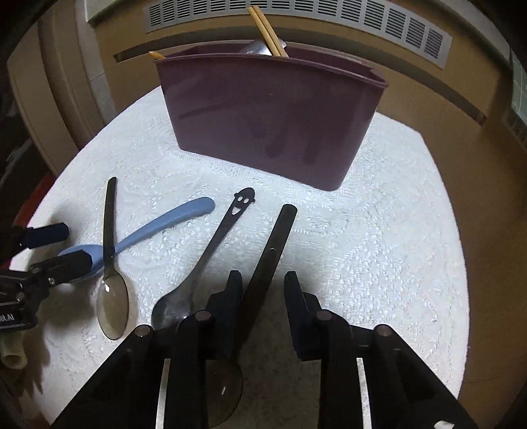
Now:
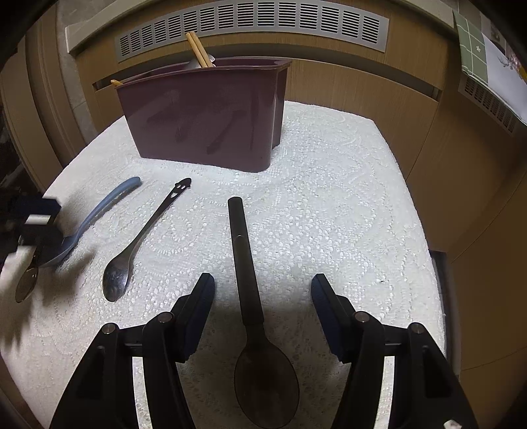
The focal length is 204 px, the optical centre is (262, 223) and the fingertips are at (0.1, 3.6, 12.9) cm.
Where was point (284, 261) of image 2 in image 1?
[365, 304]
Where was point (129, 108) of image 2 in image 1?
[171, 88]
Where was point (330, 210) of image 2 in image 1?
[401, 246]
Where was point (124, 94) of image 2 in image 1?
[167, 71]
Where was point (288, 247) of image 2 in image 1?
[367, 288]
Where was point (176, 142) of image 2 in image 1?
[231, 139]
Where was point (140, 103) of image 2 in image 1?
[187, 85]
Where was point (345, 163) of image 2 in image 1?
[409, 189]
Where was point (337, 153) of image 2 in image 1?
[400, 175]
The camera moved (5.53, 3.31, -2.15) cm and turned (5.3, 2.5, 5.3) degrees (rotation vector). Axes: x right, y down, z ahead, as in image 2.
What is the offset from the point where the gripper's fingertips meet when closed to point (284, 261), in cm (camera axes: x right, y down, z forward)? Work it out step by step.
In image 1: (365, 304)
Lens distortion: too large to triangulate
Depth by eye ≈ 13.8 cm
Right of the camera = (x - centre x) × depth / focal length = (284 - 262) × 13.8 / 204 = 1.5 cm
Down from the camera = (y - centre y) × depth / focal length = (261 - 223) × 13.8 / 204 = 2.6 cm
Offset = (right, down, depth) - fingertips = (1.5, 2.6, 13.8) - (0.1, 3.6, 12.9) = (1.4, -1.0, 0.9) cm
Would closing now pinch that exact spot? maybe
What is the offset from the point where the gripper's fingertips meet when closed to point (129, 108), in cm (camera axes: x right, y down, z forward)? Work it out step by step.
In image 1: (171, 88)
Lens distortion: too large to triangulate
Depth by eye ≈ 16.2 cm
Right of the camera ≈ -14.8 cm
Down from the camera ≈ -12.8 cm
Offset = (right, down, depth) - fingertips = (-14.8, -12.8, 16.2) - (0.1, 3.6, 12.9) = (-14.9, -16.4, 3.3) cm
Would closing now pinch that exact spot? no
